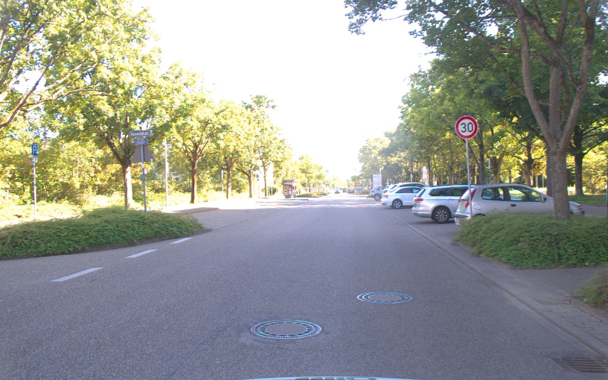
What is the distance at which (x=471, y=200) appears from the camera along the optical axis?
51.1 feet

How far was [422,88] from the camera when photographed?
3562 cm

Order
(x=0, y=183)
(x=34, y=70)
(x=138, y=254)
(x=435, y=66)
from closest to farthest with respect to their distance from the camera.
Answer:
(x=138, y=254), (x=435, y=66), (x=34, y=70), (x=0, y=183)

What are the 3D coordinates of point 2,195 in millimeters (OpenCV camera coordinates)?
(-13863, 361, 23081)

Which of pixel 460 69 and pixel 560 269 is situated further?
pixel 460 69

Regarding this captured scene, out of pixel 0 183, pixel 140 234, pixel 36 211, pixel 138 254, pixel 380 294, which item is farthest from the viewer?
pixel 36 211

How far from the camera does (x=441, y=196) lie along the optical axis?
20401 millimetres

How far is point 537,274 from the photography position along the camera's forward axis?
8.44 meters

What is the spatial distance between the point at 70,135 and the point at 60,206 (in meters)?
3.54

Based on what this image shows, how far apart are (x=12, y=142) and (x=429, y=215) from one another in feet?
64.6

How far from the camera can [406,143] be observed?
4921 cm

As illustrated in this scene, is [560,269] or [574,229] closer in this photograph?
[560,269]

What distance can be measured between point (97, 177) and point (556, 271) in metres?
32.4

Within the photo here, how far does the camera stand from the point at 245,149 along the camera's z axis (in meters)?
45.0

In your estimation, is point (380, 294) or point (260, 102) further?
point (260, 102)

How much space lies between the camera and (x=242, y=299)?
7.13 meters

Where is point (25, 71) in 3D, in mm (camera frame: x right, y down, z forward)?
(-10568, -4110, 19070)

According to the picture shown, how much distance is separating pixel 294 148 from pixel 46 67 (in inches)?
2235

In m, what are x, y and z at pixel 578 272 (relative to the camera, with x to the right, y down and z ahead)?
(4.41, 1.34, 8.37)

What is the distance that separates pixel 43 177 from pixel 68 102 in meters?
9.58

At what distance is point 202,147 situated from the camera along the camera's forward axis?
42.9 m

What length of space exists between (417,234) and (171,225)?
798 cm

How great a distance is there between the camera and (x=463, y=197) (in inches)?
646
